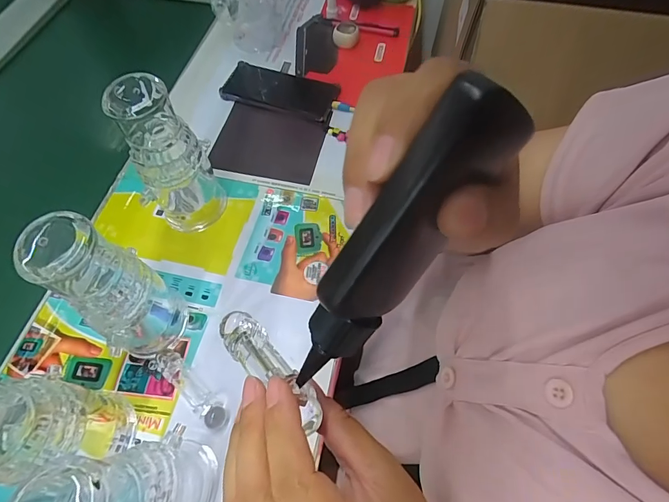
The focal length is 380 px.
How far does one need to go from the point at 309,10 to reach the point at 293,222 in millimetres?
436

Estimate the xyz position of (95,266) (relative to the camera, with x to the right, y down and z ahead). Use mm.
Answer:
(-179, 11, 286)

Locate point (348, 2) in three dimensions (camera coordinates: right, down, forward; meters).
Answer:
(0.025, -0.443, 0.681)

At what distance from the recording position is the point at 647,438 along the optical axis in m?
0.18

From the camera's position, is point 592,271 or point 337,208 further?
point 337,208

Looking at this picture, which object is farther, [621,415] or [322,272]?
[322,272]

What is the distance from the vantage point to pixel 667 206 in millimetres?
203

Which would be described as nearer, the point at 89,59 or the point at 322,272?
the point at 322,272

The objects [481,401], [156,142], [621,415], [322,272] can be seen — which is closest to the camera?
[621,415]

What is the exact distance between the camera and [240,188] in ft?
1.63

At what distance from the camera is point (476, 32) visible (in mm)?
405

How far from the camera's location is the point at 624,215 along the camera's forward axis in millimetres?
220

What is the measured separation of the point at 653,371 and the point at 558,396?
0.150 feet

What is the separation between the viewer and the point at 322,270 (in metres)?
0.44

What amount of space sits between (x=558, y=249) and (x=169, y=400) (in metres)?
0.36

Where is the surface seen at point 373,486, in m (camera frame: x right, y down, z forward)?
(0.017, 0.104, 0.169)

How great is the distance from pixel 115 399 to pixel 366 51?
23.76 inches

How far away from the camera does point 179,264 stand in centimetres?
44.6

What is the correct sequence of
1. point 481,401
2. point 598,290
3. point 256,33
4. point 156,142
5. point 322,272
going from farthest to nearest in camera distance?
point 256,33 > point 322,272 > point 156,142 > point 481,401 > point 598,290

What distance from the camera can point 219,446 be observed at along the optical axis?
35.8cm

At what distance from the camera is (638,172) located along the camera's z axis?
22.9 cm

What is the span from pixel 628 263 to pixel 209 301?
14.70 inches

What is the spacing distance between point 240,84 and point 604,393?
686 millimetres
